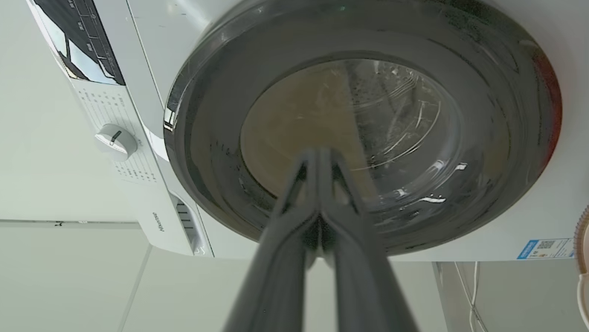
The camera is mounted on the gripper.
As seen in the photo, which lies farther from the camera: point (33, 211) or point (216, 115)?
Point (33, 211)
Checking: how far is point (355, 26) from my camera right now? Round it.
Roughly 13 inches
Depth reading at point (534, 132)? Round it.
Roughly 16 inches
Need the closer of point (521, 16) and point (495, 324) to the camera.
Point (521, 16)
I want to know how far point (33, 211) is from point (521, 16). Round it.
Roughly 66 inches
